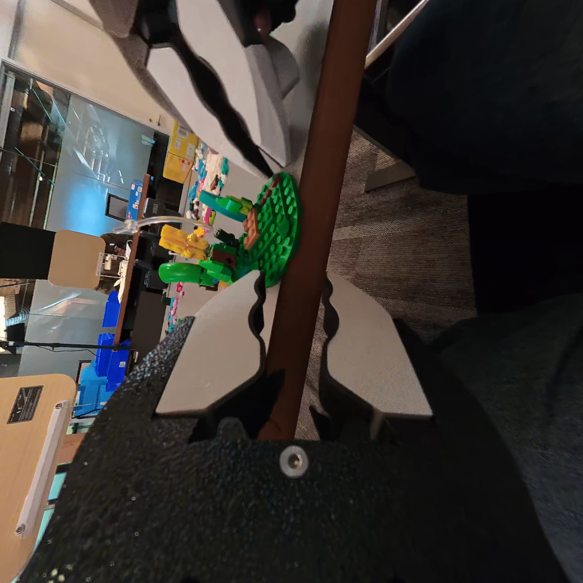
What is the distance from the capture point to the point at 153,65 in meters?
0.14

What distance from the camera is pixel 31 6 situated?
2.80 m

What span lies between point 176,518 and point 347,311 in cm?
7.6

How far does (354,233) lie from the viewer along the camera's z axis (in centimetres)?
110.5

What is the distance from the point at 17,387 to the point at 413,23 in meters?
0.90

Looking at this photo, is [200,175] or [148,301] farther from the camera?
[148,301]

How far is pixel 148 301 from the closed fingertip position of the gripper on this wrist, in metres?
0.71

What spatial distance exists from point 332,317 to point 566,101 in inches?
9.45

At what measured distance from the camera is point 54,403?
1.706 ft

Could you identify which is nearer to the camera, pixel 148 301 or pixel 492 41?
pixel 492 41

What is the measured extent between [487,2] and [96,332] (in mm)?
4325

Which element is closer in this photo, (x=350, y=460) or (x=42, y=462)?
(x=350, y=460)

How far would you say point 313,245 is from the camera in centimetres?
15.3

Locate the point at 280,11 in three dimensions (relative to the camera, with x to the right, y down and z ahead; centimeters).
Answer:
(-0.6, -14.7, 12.9)

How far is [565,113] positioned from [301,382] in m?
0.27

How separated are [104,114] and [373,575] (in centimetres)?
470.0

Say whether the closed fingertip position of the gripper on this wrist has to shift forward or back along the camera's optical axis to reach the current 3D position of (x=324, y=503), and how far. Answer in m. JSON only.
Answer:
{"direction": "back", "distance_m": 0.100}

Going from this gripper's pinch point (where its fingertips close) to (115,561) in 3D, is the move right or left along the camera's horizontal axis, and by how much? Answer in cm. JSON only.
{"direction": "left", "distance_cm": 2.8}

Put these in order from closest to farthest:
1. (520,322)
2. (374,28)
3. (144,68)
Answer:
(144,68), (520,322), (374,28)

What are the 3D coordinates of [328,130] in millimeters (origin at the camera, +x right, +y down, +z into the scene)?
(23, -99, 151)

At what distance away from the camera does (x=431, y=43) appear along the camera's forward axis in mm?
234

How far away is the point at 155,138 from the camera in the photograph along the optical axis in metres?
3.55

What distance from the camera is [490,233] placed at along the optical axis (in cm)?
27.8

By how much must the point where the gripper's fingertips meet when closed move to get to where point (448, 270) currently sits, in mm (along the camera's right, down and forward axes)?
(477, -54, 598)

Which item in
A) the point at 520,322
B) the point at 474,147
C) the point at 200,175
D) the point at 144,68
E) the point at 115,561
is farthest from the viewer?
the point at 200,175

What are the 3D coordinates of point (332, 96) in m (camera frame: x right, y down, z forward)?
(0.025, -0.120, 0.150)

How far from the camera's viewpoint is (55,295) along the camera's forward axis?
10.242ft
